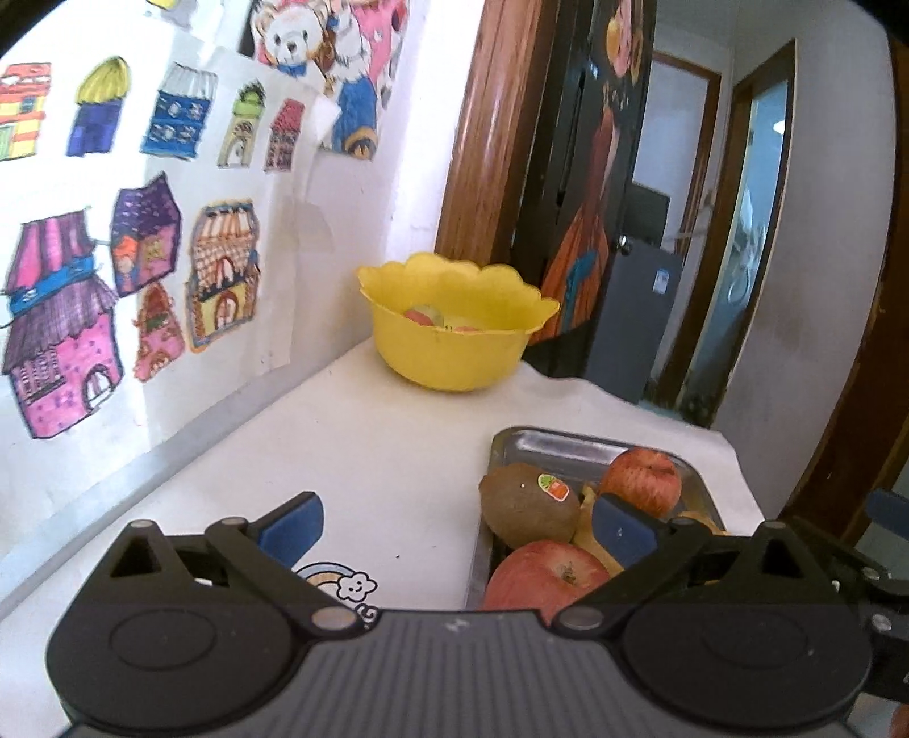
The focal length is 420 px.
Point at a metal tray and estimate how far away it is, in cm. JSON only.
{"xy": [579, 460], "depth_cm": 37.7}
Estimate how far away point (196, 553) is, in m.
0.074
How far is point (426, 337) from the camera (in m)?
0.384
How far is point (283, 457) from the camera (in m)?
0.300
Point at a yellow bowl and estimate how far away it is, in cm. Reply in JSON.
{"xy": [490, 298], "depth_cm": 53.2}
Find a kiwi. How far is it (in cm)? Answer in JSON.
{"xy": [522, 514], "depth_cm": 23.8}
